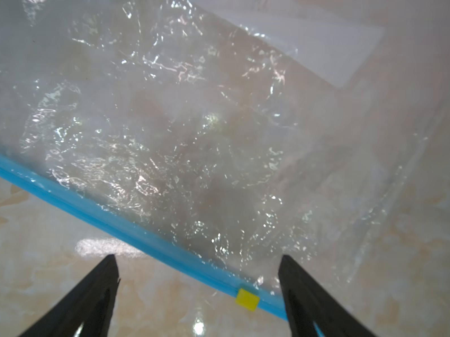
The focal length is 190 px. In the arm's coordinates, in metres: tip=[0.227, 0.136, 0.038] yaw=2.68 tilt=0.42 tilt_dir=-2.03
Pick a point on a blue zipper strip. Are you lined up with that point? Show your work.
Blue zipper strip: at (66, 201)
Spot straight below the gripper: (203, 241)
Gap right in the picture ≈ -0.088 m
Gap up in the picture ≈ 0.024 m
Picture right, in the arm's axes = (cos(yaw), sin(yaw)) = (cos(2.68), sin(2.68)) = (-0.895, 0.445)
Picture up, in the arm's axes = (-sin(yaw), cos(yaw)) = (-0.445, -0.895)
Move = gap right * picture right + gap up * picture up = -0.088 * (-0.895, 0.445) + 0.024 * (-0.445, -0.895) = (0.068, -0.061) m
Goal = tip + move = (0.227, 0.136) + (0.068, -0.061) = (0.295, 0.075) m
Distance to move = sqrt(0.068^2 + (-0.061)^2) = 0.091 m
Lined up (within 0.02 m)? 0.091 >= 0.02, so no
